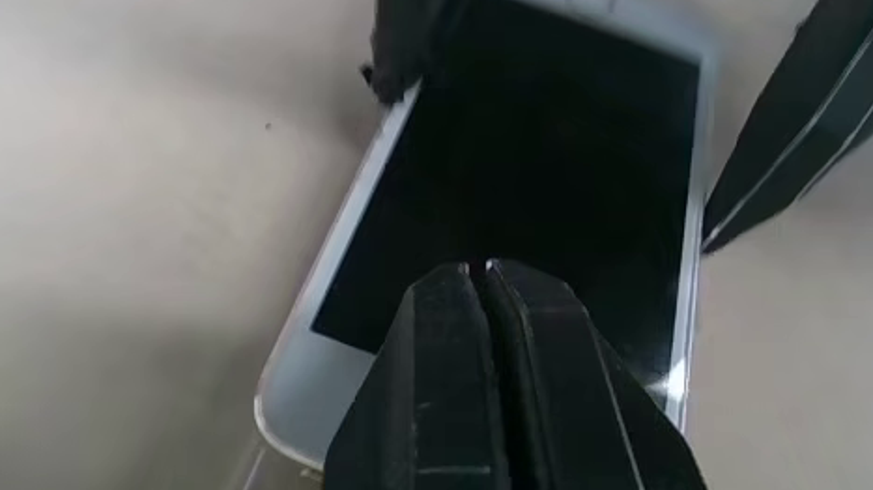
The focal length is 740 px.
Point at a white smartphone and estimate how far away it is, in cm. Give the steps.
Position in the image: (546, 150)
Endpoints: (345, 203), (699, 233)
Size in the image = √((699 − 345)² + (233 − 203)²) = 355 px
Real size ≈ 6.0 cm
Distance from the camera = focal length × real size / size in the image = 740 × 6.0 / 355 = 12.5 cm
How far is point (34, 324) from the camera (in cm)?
11.2
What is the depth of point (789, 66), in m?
0.111
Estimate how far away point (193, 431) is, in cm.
10.6
